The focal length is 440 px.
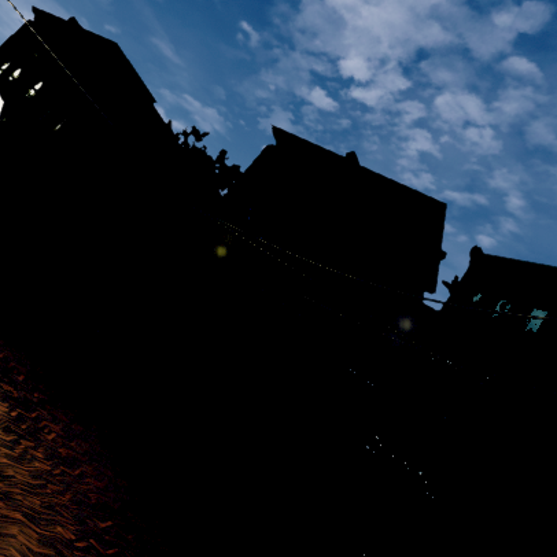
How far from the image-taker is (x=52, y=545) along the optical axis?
5.53 m

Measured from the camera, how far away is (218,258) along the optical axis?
24.8 meters

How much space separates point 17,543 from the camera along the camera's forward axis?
5.15m

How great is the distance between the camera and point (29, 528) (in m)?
5.52

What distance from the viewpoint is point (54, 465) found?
7.21m

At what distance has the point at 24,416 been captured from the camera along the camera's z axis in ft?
26.4

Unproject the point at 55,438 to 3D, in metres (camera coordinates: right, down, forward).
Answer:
(-3.97, 2.89, 8.10)

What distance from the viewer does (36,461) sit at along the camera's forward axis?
6.97m

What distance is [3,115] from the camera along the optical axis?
33.3m

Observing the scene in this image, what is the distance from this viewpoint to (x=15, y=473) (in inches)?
249
